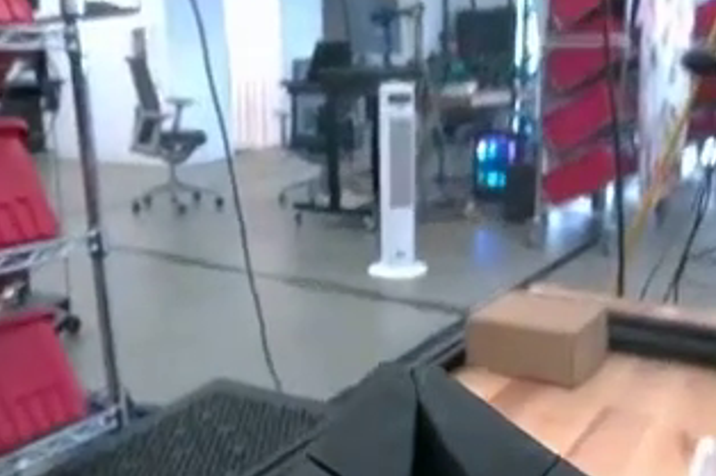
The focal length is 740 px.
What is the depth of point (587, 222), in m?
4.350
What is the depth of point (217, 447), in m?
0.875
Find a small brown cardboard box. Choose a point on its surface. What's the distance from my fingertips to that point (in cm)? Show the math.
Where the fingertips would meet: at (416, 402), depth ≈ 11.0 cm
Small brown cardboard box: at (537, 333), depth ≈ 66.8 cm
Ahead = object depth − fingertip depth = 66.8 − 11.0 = 55.8 cm
Right of the fingertips ≈ 16.1 cm
Down from the fingertips ≈ 3.5 cm
Distance = √(ahead² + right² + down²) = √(55.8² + 16.1² + 3.5²) = 58.2 cm
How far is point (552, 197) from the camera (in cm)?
439.3
